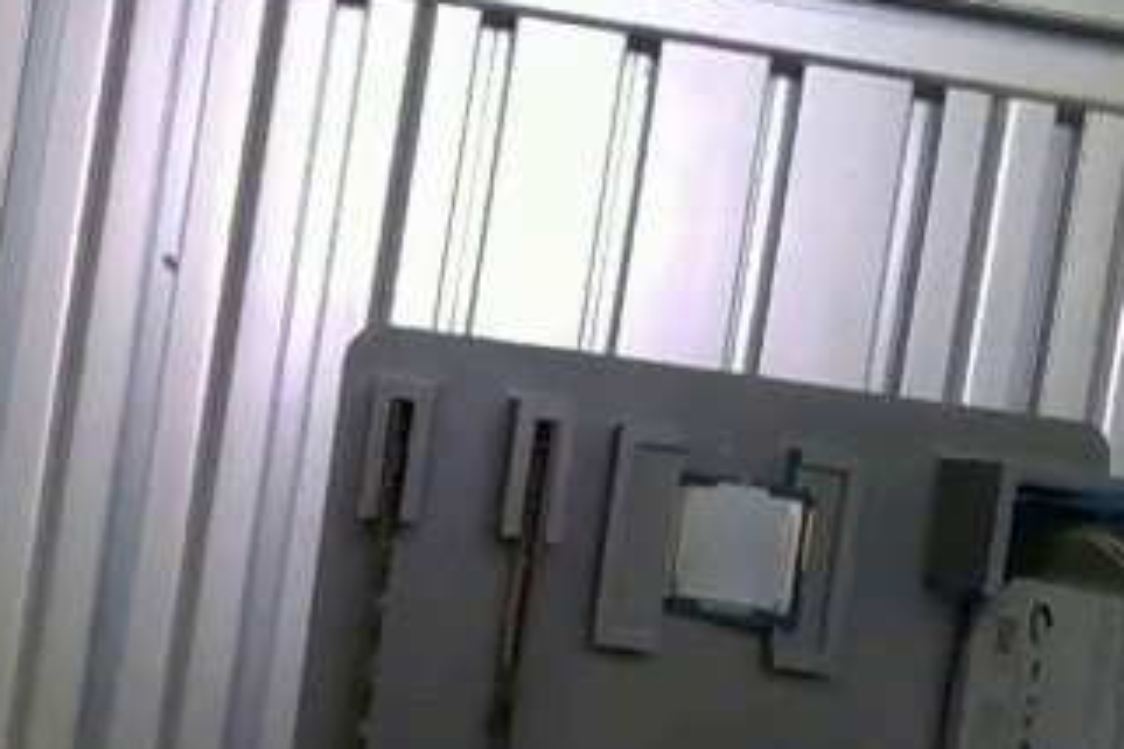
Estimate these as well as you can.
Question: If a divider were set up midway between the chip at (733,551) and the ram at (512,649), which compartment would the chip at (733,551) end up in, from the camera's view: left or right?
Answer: right

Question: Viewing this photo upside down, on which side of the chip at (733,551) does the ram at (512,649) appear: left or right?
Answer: right

